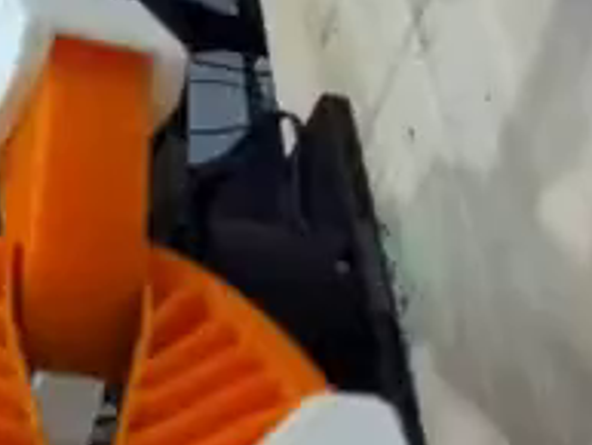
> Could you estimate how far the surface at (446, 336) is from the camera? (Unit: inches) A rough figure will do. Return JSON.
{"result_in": 16}
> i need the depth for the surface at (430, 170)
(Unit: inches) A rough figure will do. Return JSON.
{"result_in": 17}
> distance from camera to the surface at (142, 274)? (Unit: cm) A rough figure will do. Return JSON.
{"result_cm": 17}
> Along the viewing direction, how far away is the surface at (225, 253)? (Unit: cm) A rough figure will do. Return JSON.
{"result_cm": 42}
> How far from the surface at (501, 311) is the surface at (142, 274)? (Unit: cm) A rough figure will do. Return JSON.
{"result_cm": 21}
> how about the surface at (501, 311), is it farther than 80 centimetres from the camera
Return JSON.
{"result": false}
